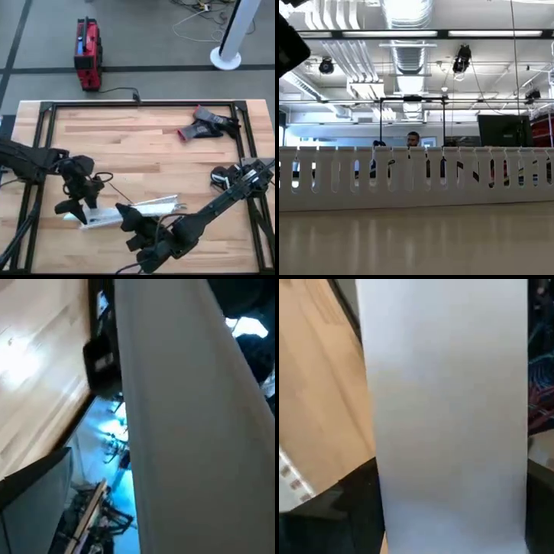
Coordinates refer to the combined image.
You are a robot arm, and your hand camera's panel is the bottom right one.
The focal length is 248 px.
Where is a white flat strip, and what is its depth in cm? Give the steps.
Pixel: (448, 470)
Edge pixels: (374, 416), (526, 416)
Span in pixels = 526 - 374 = 152 px
True span ≈ 4.7 cm
Distance from the camera = focal length × true span / span in pixels = 248 × 4.7 / 152 = 7.7 cm
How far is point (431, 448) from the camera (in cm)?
7.8
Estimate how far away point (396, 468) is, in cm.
7.9
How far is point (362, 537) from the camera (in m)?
0.067
